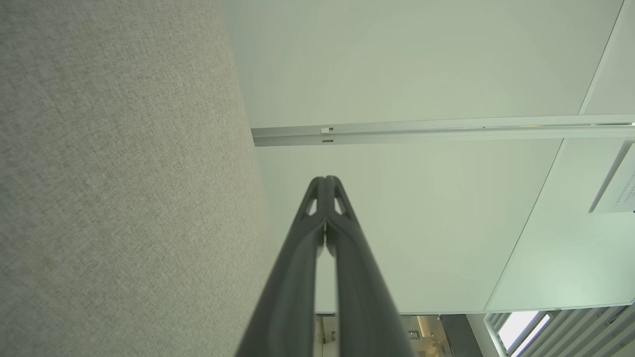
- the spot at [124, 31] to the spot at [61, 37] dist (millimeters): 47
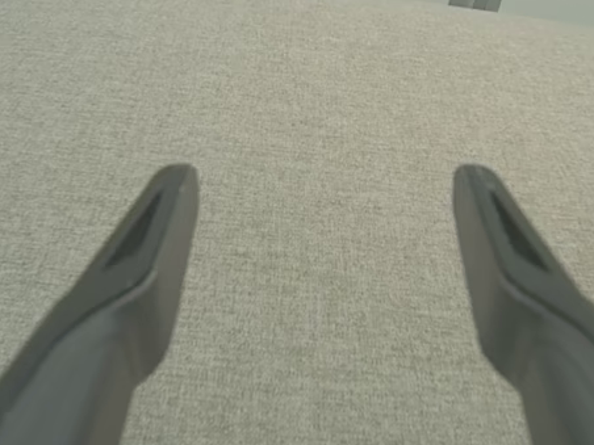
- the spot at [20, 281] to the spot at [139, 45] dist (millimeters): 161
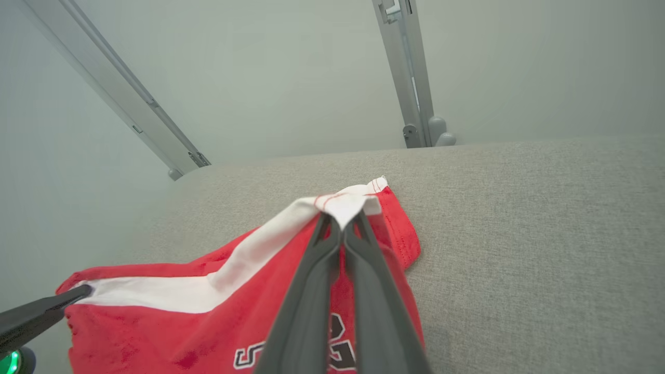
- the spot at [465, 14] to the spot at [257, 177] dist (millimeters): 411
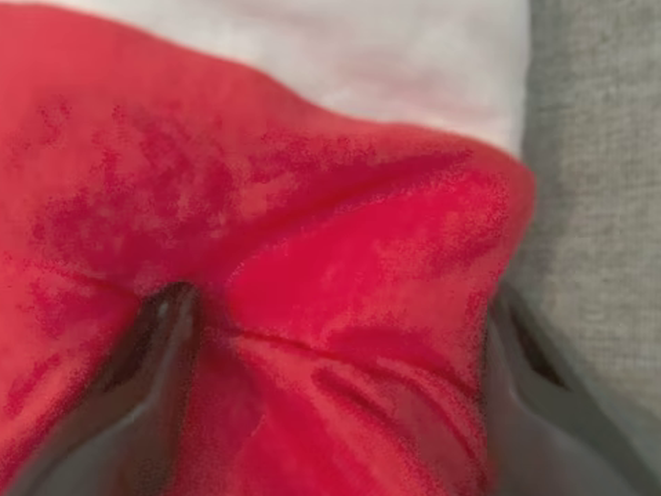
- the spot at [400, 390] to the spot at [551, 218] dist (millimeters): 30
